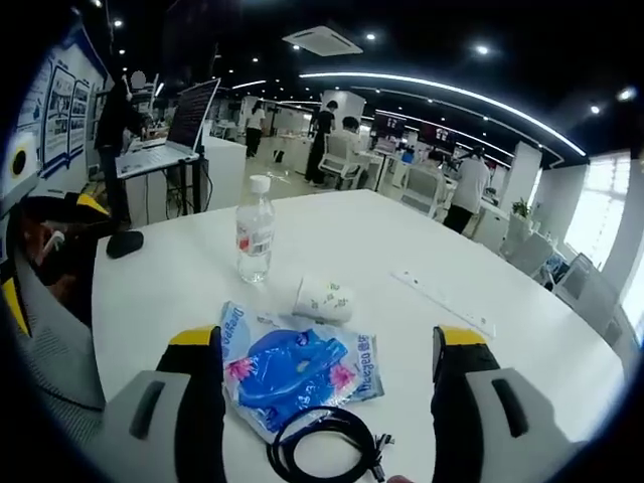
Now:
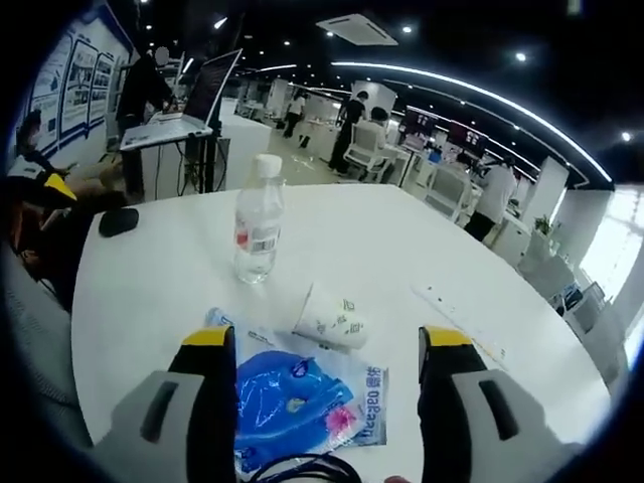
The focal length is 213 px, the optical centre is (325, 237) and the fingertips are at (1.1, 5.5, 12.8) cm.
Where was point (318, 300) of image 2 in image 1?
[310, 286]
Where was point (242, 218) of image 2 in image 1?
[243, 227]
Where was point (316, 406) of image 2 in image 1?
[319, 360]
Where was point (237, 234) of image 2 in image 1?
[240, 241]
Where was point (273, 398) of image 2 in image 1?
[285, 363]
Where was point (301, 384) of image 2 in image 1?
[305, 351]
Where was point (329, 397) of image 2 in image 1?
[328, 354]
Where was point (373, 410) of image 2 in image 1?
[368, 367]
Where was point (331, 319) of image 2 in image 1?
[322, 297]
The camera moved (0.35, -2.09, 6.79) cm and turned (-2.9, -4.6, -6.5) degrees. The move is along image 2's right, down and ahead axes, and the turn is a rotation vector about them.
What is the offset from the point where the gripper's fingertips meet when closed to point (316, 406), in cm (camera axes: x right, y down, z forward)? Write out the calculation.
Same point in image 1: (319, 360)
Lens distortion: too large to triangulate
Estimated depth ≈ 13.7 cm
Right of the camera ≈ -0.8 cm
Down from the camera ≈ 14.1 cm
From the fingertips = (right, down, depth) − fingertips = (-0.8, 14.1, 13.7) − (1.1, 5.5, 12.8) = (-1.9, 8.6, 0.9) cm
Would the fingertips close on that exact spot? no
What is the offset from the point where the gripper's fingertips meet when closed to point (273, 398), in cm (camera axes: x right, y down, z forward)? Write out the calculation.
Same point in image 1: (285, 363)
Lens distortion: too large to triangulate
Estimated depth ≈ 14.7 cm
Right of the camera ≈ -4.8 cm
Down from the camera ≈ 14.5 cm
From the fingertips = (right, down, depth) − fingertips = (-4.8, 14.5, 14.7) − (1.1, 5.5, 12.8) = (-5.9, 9.0, 1.9) cm
Would the fingertips close on that exact spot? no
